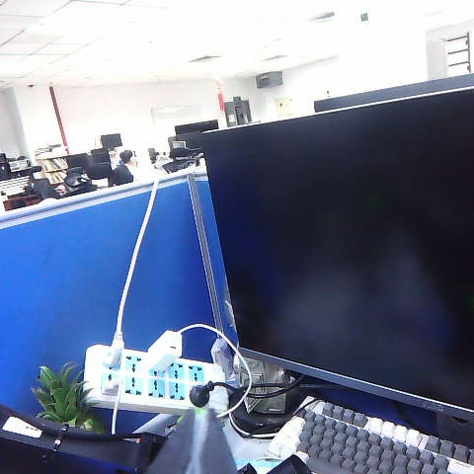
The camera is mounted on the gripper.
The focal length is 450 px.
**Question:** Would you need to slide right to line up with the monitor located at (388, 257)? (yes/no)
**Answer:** yes

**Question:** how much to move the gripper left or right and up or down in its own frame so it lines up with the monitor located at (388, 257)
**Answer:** 6.6 in to the right and 8.1 in down.

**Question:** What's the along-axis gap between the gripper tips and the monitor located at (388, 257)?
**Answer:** Approximately 14.3 in.

